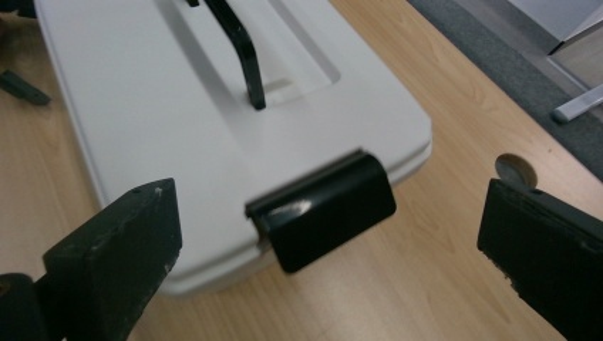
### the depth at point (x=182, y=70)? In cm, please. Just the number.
23.7

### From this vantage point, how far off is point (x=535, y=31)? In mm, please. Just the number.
1491

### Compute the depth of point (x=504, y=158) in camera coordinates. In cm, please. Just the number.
35.7

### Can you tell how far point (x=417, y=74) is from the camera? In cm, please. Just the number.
39.7

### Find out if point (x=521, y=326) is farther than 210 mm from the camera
Yes

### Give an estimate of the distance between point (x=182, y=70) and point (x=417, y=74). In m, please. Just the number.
0.293

